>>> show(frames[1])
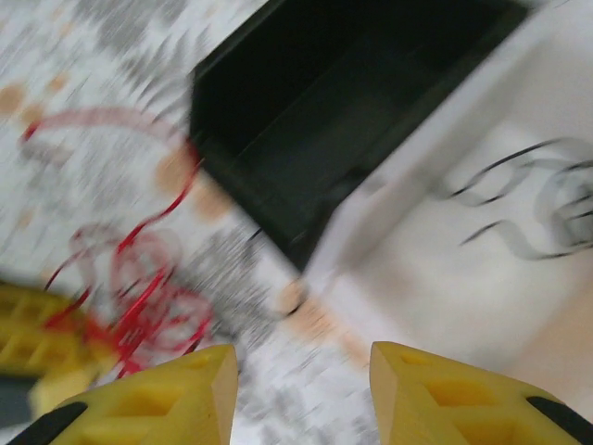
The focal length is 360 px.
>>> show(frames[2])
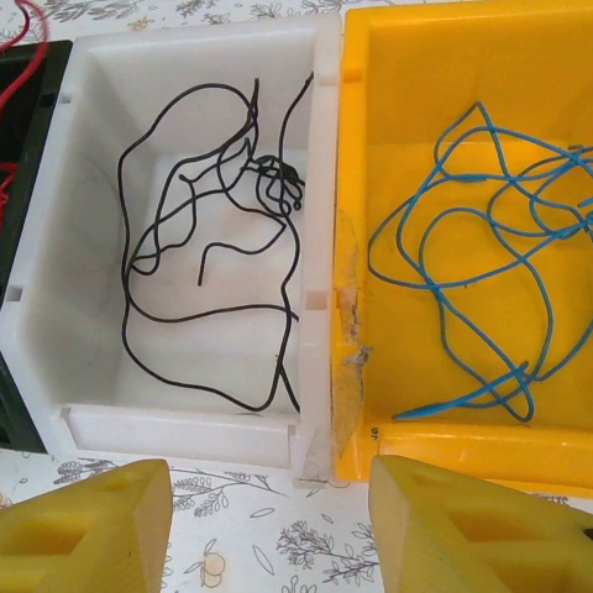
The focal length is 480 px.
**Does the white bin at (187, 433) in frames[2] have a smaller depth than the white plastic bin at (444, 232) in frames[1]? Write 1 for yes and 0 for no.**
1

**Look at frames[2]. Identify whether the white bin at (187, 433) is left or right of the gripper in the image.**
left

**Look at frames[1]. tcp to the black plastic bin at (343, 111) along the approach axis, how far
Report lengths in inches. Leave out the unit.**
8

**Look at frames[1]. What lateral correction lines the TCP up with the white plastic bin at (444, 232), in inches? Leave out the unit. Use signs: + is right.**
4

